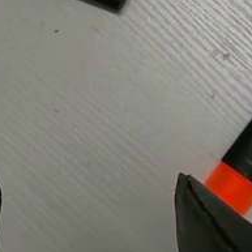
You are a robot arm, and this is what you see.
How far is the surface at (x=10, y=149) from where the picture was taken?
30.6 centimeters from the camera.
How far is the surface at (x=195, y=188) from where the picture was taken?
13.6 centimeters from the camera.
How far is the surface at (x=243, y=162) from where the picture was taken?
27.1 centimeters from the camera.
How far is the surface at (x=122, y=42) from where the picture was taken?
29.6 centimeters from the camera.
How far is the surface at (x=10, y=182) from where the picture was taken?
30.6 centimeters from the camera.
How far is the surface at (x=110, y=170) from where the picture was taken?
29.5 centimeters from the camera.
